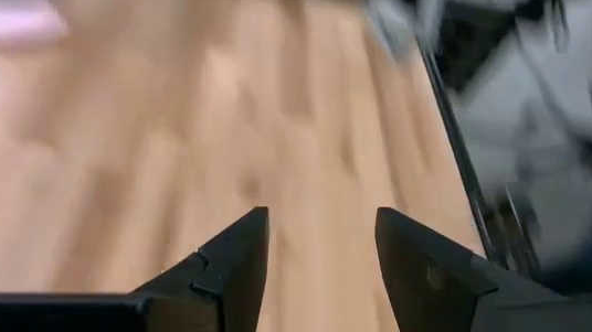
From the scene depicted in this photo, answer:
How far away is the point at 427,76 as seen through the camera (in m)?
0.564

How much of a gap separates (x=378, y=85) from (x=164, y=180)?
12.93 inches

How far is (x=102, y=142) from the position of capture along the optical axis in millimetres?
364

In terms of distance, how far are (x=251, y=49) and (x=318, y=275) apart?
324 mm

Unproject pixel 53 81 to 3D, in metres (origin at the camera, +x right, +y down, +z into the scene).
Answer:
(-0.270, -0.095, 0.393)

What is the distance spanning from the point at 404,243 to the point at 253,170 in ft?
1.021

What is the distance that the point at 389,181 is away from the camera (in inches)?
16.61

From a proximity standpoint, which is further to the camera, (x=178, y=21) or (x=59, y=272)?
(x=178, y=21)

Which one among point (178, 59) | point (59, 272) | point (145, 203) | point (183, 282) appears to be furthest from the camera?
point (178, 59)

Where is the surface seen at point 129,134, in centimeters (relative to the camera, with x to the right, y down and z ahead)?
(-17.6, -3.4, 37.7)

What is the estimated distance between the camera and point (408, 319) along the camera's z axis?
8.5 cm

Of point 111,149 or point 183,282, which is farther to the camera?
point 111,149

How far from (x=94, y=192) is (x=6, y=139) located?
0.105 metres

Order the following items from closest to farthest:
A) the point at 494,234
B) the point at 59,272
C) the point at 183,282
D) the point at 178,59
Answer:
the point at 183,282 → the point at 59,272 → the point at 494,234 → the point at 178,59

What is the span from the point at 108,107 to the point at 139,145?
6.3 cm

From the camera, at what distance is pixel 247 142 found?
40.6 cm

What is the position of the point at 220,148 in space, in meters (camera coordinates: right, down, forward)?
(-0.083, -0.020, 0.394)

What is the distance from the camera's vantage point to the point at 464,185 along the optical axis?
0.445 meters

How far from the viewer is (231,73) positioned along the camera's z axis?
1.521 ft

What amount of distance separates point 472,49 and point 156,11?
1.854ft

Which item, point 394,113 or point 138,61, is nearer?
point 138,61

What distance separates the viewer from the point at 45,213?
31.2 cm

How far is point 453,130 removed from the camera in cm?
50.0
